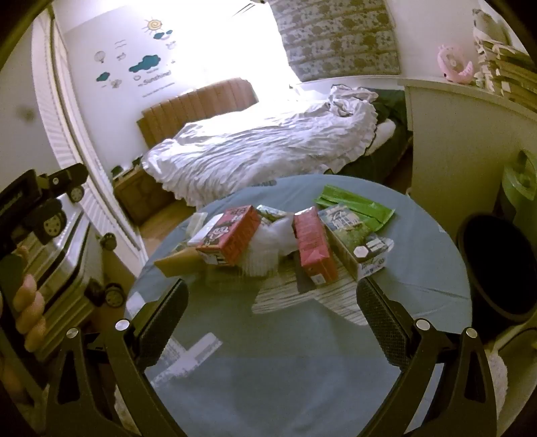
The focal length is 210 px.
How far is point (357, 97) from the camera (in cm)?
125.5
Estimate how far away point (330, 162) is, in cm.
76.8
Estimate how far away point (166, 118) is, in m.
1.95
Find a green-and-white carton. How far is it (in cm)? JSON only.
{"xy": [356, 244], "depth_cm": 24.4}
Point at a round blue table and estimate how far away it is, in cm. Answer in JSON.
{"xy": [302, 353], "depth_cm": 19.6}
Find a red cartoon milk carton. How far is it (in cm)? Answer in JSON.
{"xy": [232, 235], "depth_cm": 25.0}
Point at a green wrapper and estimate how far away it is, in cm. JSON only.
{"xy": [356, 205], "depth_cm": 34.2}
